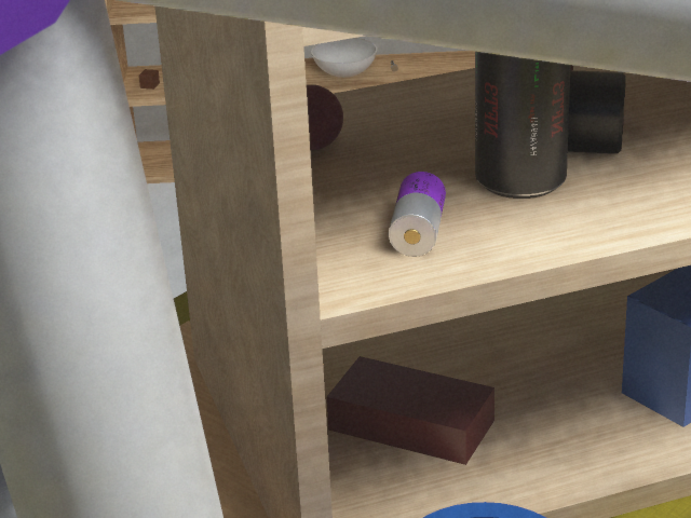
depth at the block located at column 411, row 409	94 cm
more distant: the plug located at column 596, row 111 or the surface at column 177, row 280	the surface at column 177, row 280
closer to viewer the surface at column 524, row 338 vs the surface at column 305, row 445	the surface at column 305, row 445
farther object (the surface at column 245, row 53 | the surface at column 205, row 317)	the surface at column 205, row 317
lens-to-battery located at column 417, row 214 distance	81 cm
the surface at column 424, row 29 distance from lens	50 cm
